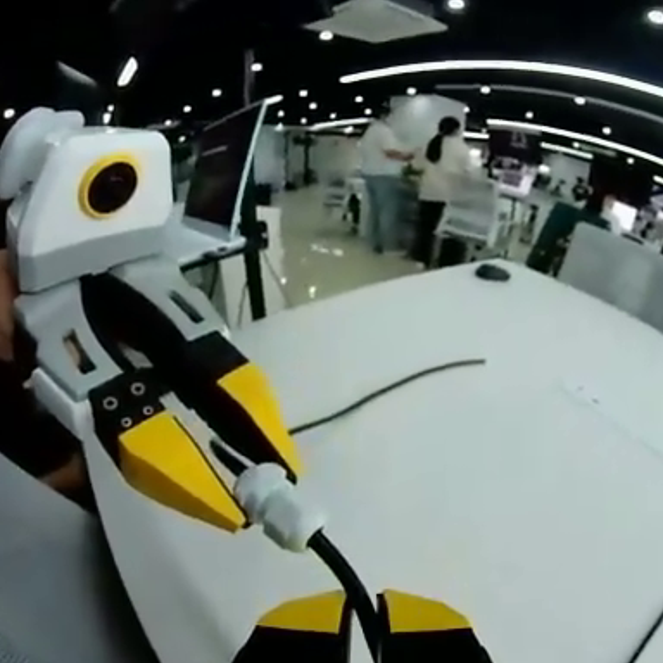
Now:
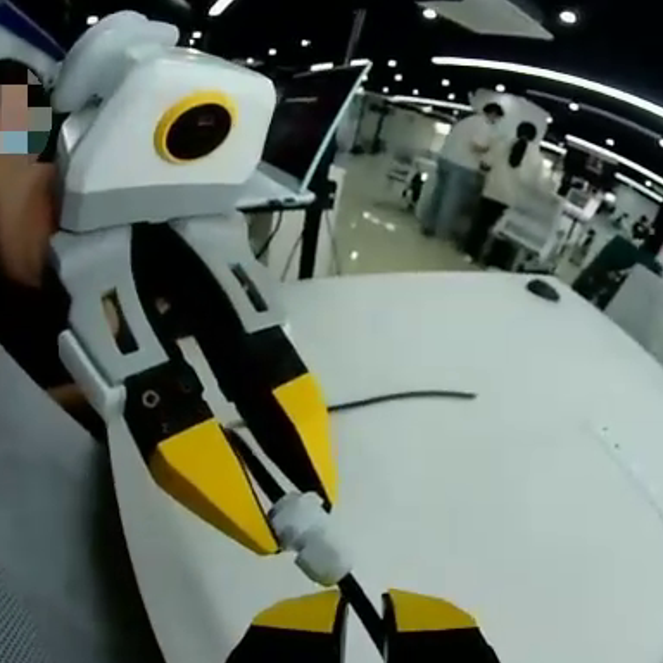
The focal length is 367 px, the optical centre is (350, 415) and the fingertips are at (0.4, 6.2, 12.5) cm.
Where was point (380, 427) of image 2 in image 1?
[354, 431]
